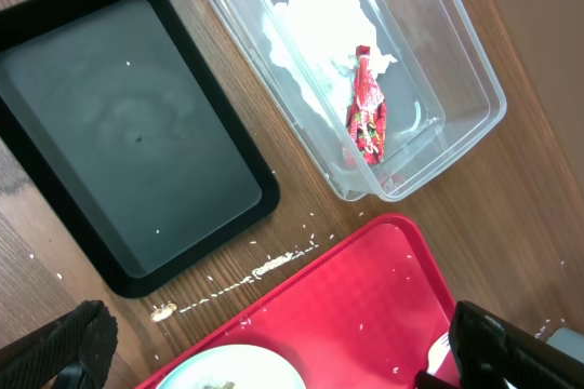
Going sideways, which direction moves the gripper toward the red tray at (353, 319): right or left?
right
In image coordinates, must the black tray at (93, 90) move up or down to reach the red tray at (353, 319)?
down
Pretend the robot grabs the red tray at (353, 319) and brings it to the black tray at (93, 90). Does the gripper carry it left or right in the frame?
left
